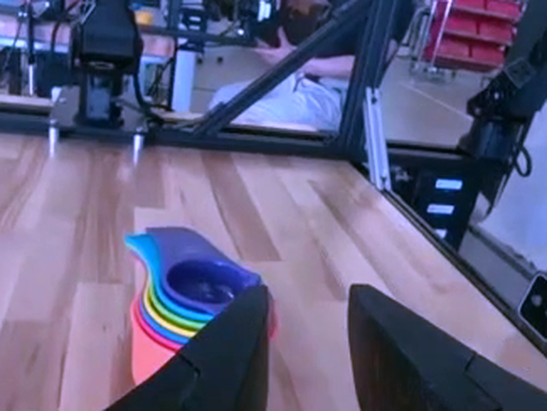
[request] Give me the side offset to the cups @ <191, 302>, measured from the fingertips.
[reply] 0.051 m to the left.
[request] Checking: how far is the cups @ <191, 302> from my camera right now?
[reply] Around 0.297 m.
